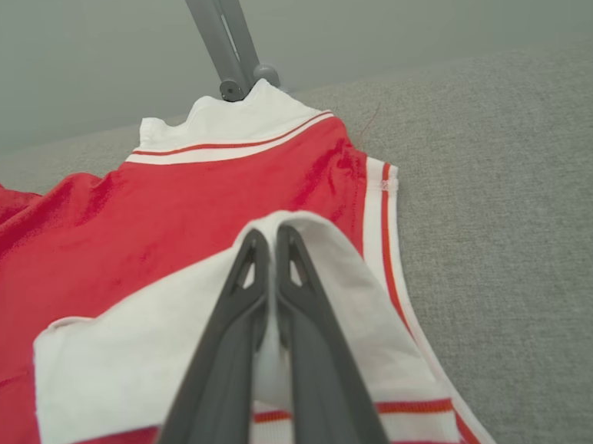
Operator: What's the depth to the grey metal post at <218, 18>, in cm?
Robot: 49.5 cm.
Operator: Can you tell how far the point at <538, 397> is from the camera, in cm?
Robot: 14.4 cm.
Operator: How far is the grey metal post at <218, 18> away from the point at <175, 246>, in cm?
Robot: 40.7 cm.
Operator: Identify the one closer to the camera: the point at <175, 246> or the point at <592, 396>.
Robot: The point at <592, 396>.
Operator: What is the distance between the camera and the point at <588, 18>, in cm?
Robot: 49.8 cm.
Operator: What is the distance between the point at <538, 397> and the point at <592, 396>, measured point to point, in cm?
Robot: 1.8 cm.
